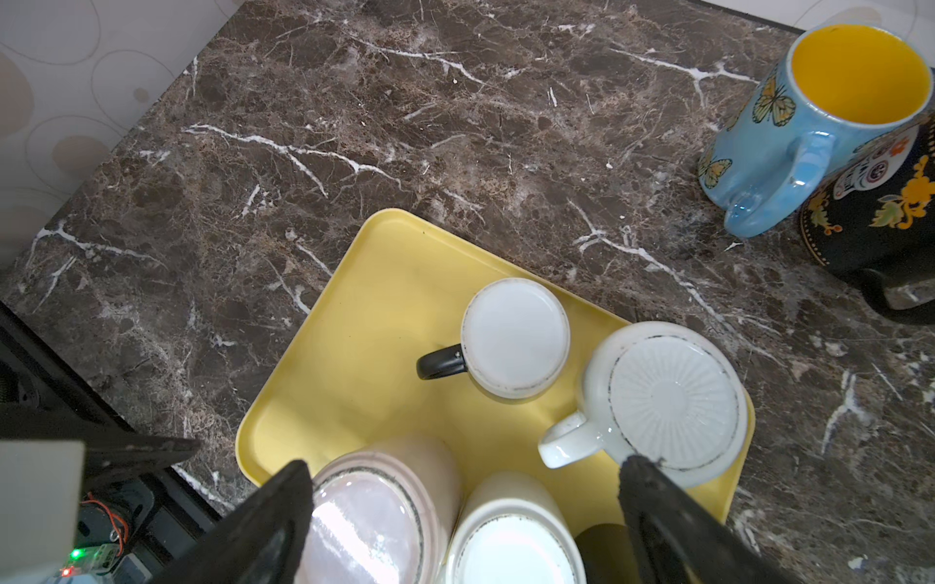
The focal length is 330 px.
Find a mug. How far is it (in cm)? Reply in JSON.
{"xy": [849, 86], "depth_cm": 25.5}
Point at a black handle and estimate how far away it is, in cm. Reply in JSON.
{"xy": [443, 361], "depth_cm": 24.2}
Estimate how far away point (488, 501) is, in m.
0.206
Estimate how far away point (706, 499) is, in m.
0.252
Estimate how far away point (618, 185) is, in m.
0.339
